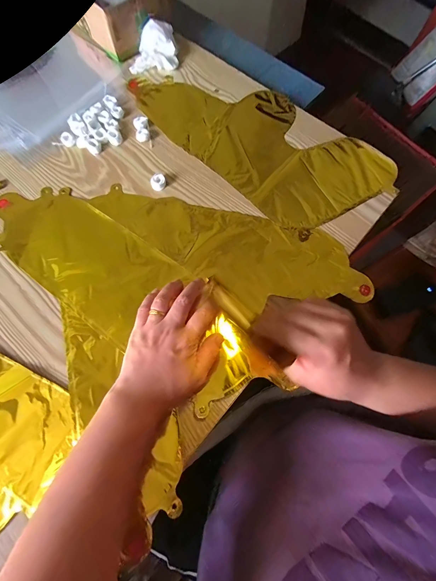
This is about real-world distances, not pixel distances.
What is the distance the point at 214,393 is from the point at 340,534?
0.505 ft

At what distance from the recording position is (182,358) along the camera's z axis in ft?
0.911

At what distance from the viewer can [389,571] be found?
6.15 inches

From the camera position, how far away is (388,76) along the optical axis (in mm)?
1511

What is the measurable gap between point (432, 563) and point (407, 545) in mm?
13

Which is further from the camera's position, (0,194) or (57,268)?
(0,194)

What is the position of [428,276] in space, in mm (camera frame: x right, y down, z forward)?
(519, -35, 668)

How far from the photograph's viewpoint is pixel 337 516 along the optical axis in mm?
198

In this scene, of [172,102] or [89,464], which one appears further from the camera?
[172,102]

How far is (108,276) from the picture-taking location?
345 mm

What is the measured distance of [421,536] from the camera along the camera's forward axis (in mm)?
161

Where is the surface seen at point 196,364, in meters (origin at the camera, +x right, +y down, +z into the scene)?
(-0.023, 0.078, 0.285)

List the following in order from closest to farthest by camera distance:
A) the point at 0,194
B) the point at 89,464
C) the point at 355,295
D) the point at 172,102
the point at 89,464
the point at 355,295
the point at 0,194
the point at 172,102

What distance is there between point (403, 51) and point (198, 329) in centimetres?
247.6

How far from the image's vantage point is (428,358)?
0.770 m

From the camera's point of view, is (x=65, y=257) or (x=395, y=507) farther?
(x=65, y=257)

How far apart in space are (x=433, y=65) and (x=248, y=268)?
1.816 m

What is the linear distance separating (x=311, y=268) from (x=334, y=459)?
0.694 ft

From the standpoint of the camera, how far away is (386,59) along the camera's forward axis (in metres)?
1.767

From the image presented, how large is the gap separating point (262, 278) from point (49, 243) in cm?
28.4

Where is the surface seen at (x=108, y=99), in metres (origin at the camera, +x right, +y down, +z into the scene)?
(-0.174, -0.304, 0.431)

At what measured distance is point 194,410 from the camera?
29.4 centimetres

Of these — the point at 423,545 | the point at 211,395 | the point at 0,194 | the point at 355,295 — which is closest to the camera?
the point at 423,545
